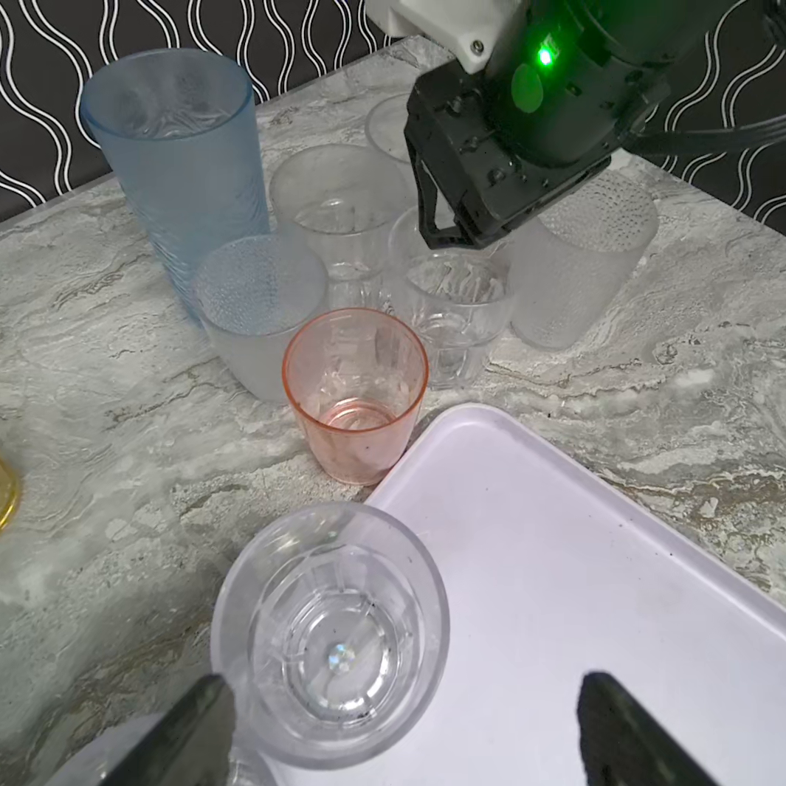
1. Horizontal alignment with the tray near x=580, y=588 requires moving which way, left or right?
right
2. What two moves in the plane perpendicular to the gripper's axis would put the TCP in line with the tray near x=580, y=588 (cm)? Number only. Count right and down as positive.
9.4, 11.4
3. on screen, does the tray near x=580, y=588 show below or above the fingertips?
above
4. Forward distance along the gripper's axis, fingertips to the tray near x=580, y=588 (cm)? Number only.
14.2
